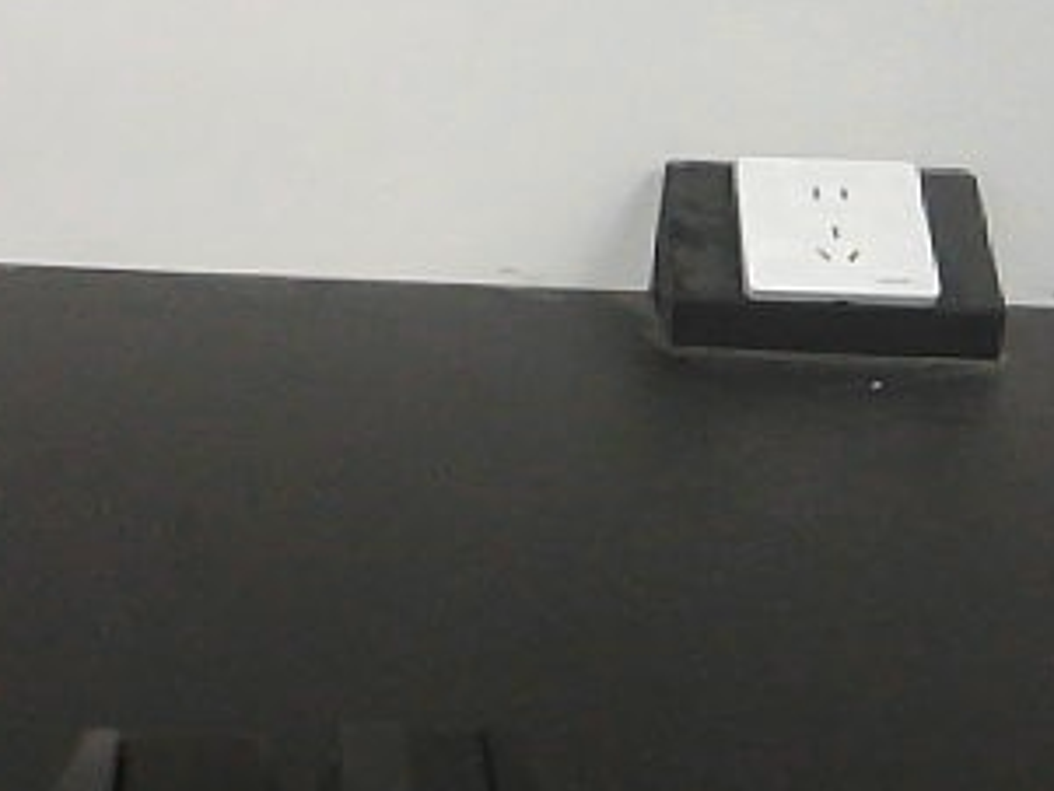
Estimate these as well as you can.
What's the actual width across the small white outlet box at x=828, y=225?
0.084 meters
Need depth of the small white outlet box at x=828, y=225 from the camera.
0.793 meters
